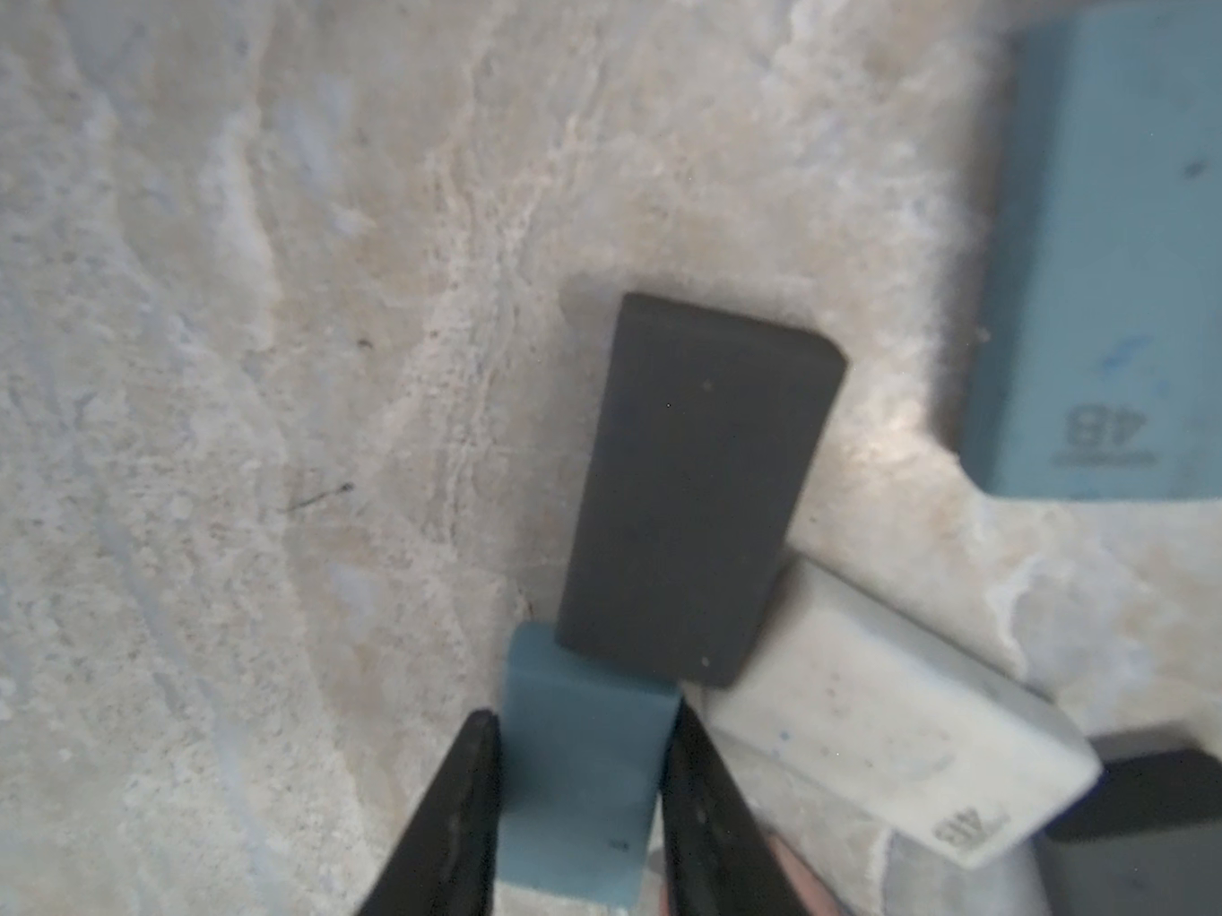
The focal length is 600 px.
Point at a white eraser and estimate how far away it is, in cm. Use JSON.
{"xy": [873, 708], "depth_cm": 7.7}
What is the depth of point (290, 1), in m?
0.07
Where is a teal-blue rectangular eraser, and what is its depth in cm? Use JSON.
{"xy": [1190, 103], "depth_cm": 5.0}
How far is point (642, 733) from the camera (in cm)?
8.7
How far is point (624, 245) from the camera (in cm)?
7.0
